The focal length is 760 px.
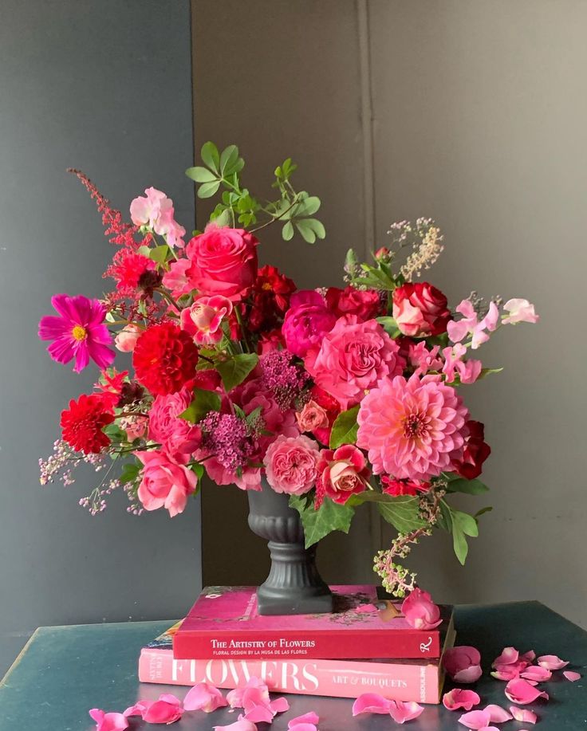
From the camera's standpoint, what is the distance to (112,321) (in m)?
0.95

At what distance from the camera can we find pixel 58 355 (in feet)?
2.95

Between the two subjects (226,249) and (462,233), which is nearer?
(226,249)

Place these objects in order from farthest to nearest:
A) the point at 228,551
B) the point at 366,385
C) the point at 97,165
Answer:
1. the point at 228,551
2. the point at 97,165
3. the point at 366,385

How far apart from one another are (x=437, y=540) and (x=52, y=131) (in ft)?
3.83

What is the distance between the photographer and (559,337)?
175 cm

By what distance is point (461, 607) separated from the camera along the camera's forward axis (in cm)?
133

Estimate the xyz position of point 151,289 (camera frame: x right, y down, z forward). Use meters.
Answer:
(-0.18, -0.09, 0.94)

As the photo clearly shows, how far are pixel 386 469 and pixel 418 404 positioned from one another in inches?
3.1

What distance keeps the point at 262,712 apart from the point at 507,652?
37 cm

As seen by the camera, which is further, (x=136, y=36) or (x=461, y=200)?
(x=461, y=200)

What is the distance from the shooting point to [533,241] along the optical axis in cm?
175

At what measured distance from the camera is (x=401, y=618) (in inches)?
38.6

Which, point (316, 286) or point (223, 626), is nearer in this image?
point (223, 626)

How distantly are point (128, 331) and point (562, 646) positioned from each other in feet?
2.56

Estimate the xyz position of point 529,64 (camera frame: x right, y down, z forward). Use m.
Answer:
(0.55, -0.70, 1.75)

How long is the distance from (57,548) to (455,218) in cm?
111

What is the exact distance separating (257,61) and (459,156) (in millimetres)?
510

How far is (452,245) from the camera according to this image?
5.67ft

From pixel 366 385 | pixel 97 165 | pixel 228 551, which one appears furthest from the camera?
pixel 228 551

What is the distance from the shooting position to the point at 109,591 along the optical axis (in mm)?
1286

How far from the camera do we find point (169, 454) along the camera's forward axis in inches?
35.7

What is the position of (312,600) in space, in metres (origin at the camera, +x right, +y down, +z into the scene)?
(0.02, 0.31, 1.00)
